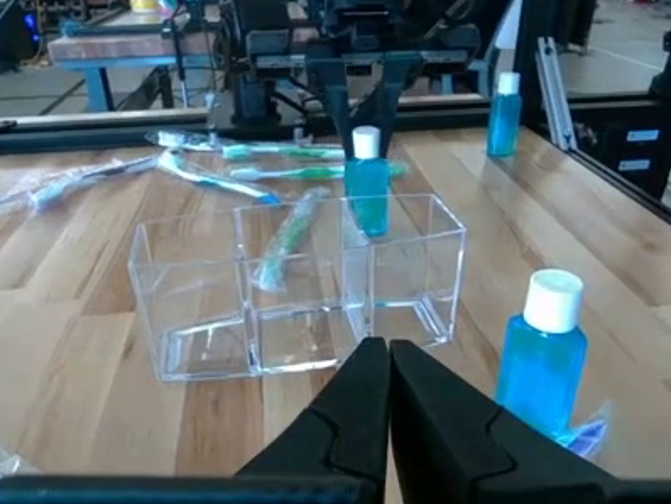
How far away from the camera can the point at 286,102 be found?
73.4 centimetres

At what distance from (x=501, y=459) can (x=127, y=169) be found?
0.705m

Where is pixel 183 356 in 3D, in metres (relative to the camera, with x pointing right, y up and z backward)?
(-0.101, -0.069, -0.359)

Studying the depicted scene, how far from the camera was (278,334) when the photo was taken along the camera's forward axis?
1.267 ft

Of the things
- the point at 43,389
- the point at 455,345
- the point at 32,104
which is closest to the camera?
the point at 43,389

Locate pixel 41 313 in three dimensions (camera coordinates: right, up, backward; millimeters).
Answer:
(-227, -48, -419)

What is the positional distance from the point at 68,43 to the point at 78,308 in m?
1.637

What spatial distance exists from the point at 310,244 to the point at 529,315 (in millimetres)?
269

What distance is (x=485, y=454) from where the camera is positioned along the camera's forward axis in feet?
0.202

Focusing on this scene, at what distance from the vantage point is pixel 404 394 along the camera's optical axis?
83 millimetres

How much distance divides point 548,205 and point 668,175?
38.2 cm

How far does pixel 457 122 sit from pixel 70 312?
0.633 meters

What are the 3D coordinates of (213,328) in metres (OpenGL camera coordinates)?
(-0.086, -0.055, -0.386)

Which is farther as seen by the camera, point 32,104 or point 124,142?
point 32,104

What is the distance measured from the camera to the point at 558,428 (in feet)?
0.919

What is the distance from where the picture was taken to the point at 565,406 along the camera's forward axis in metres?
0.274

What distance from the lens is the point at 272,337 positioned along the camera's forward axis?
0.384m

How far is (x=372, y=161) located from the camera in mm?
460

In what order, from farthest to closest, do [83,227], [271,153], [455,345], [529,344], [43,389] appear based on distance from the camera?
1. [271,153]
2. [83,227]
3. [455,345]
4. [43,389]
5. [529,344]

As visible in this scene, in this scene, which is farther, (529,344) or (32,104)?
(32,104)

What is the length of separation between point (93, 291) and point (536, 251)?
1.294 feet

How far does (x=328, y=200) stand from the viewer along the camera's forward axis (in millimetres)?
577
